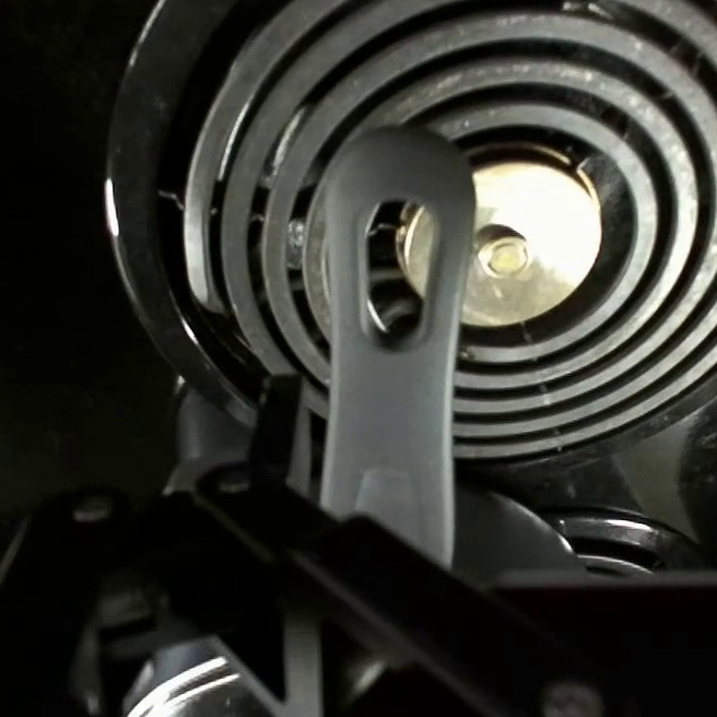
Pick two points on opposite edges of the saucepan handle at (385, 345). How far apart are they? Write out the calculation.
Real size ~ 2.7 cm
Edges: (331, 343), (457, 348)
Apparent size = sqrt((457 - 331)**2 + (348 - 343)**2) = 126 px
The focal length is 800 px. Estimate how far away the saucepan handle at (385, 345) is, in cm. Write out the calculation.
Depth = focal length * real size / apparent size = 800 * 2.7 / 126 = 17.1 cm
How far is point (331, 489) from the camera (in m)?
0.201
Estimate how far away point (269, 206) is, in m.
0.233
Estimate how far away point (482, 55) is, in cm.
21.3
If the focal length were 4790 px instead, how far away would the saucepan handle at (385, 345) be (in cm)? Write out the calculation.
Depth = focal length * real size / apparent size = 4790 * 2.7 / 126 = 102.6 cm
